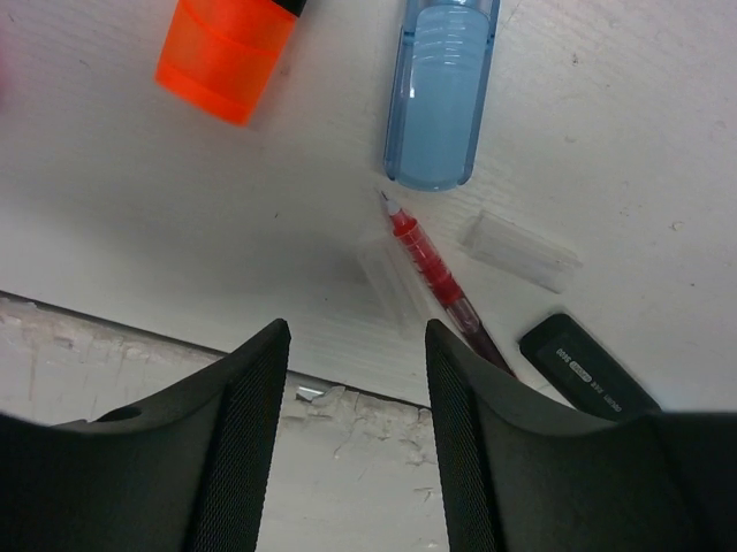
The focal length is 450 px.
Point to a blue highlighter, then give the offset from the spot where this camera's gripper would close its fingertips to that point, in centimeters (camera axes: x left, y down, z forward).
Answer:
[440,92], offset (-2.6, -7.5, -2.7)

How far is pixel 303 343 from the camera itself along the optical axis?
177mm

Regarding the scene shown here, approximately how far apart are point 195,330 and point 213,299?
0.054ft

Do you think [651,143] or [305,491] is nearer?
[651,143]

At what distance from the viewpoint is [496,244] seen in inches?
6.35

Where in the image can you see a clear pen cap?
(518, 247)

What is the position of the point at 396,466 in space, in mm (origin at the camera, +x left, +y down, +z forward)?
(-10, 89, 213)

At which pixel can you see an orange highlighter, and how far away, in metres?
[230, 52], 0.111 metres

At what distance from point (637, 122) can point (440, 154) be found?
0.224 feet

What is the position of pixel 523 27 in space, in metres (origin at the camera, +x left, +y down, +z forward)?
(-0.042, -0.072, 0.126)

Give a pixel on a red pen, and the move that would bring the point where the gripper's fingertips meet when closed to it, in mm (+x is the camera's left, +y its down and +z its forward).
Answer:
[443,293], offset (-33, -19, 16)

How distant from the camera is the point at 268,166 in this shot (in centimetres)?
14.1

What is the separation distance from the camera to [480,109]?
0.416ft

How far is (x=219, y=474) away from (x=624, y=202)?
0.152 meters

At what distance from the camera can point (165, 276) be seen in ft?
0.517

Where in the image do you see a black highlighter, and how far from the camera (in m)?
(587, 374), 0.182 m

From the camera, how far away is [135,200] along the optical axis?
14.3cm

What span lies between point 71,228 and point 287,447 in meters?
0.121

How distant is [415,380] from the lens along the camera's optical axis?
0.192 m

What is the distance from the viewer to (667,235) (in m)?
0.165

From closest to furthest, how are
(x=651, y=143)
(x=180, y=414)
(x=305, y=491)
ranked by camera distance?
(x=180, y=414)
(x=651, y=143)
(x=305, y=491)

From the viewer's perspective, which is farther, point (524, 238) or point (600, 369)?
point (600, 369)
